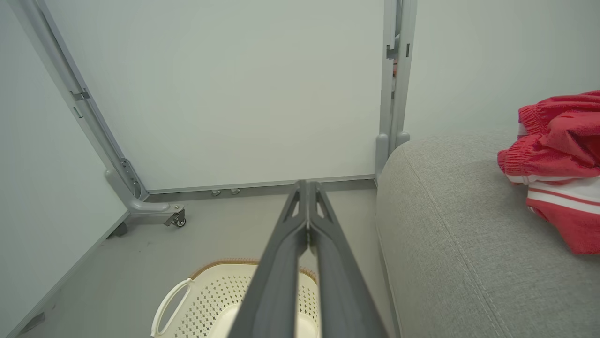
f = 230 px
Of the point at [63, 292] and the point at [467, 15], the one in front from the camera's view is the point at [467, 15].
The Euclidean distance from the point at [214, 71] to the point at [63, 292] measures 83.3 cm.
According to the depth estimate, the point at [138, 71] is 70.5 cm from the camera.
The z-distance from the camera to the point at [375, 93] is 69.6 cm.
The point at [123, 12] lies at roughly 62.1 cm from the camera.
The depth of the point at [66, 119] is 64.0 cm.
